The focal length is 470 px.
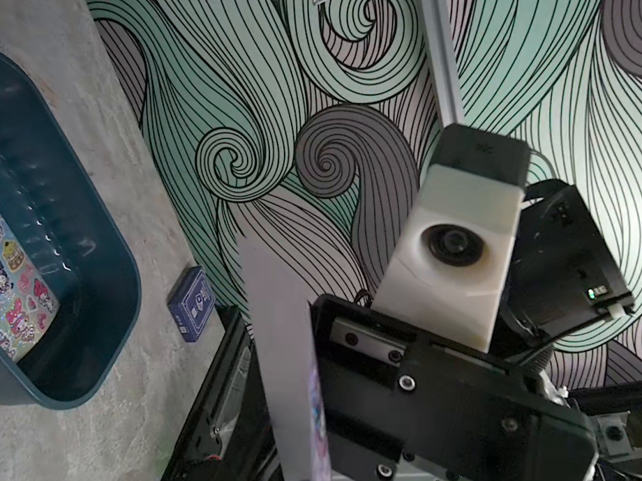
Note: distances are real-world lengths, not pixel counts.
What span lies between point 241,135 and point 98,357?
391 millimetres

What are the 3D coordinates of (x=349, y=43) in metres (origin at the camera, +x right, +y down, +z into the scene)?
(0.037, -0.250, 0.635)

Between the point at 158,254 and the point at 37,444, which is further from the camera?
the point at 158,254

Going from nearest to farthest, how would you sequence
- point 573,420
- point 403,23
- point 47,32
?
point 573,420, point 47,32, point 403,23

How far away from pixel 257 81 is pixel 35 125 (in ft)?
1.11

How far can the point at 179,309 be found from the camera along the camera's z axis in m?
0.62

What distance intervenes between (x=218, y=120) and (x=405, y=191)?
0.975 ft

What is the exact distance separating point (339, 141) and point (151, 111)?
28.2 centimetres

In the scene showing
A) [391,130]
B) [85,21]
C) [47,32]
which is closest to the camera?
[47,32]

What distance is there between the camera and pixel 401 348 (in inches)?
7.93

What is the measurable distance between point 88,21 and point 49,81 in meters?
0.13

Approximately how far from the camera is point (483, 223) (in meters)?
0.16

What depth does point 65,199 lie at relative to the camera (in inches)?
16.49

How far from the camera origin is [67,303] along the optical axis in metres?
0.44

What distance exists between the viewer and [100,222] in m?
0.43

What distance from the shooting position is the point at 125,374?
50.7cm

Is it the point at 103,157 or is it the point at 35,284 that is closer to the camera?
the point at 35,284

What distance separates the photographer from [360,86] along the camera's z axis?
25.88 inches

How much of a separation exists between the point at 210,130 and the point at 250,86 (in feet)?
0.29

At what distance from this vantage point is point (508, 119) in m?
0.65

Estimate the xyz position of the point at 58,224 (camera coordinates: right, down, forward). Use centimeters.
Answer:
(-24.3, -1.4, 42.9)

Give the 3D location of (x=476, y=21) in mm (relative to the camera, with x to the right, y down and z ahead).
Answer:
(200, -264, 607)

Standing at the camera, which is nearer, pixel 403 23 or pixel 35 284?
pixel 35 284
